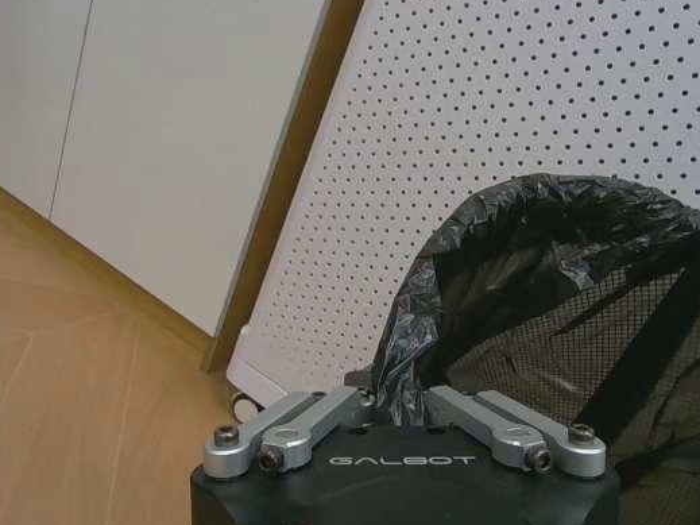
How far back from the lens is point (317, 270)? No need to be exact. It's about 69 centimeters away.
depth check: point (61, 344) beyond point (537, 97)? Yes.
Pick the farther one: point (151, 93) or point (447, 93). It would be point (151, 93).
What's the 3D distance point (61, 344) to point (447, 93)? No need to be exact. 64 centimeters
Could you estimate how far point (100, 31) is from the camera? No need to be exact. About 83 centimeters.
